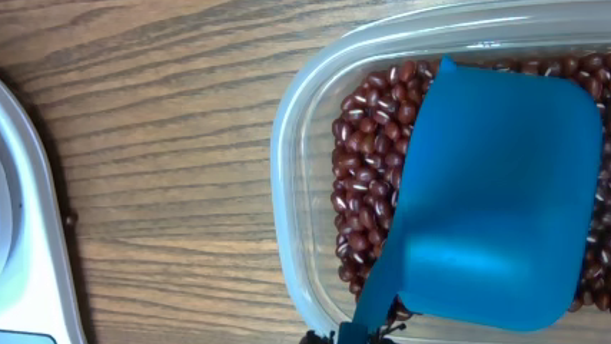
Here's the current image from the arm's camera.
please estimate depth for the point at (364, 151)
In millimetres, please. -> about 159 millimetres
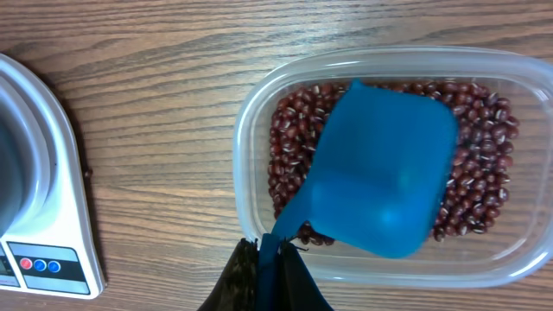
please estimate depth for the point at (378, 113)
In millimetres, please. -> about 129 millimetres
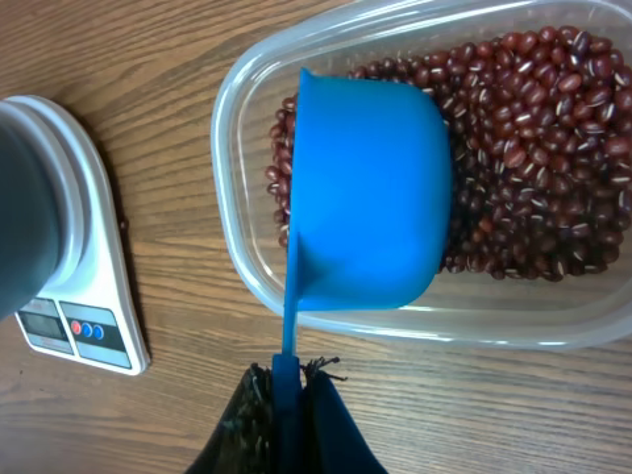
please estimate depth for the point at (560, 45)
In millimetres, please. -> about 142 millimetres
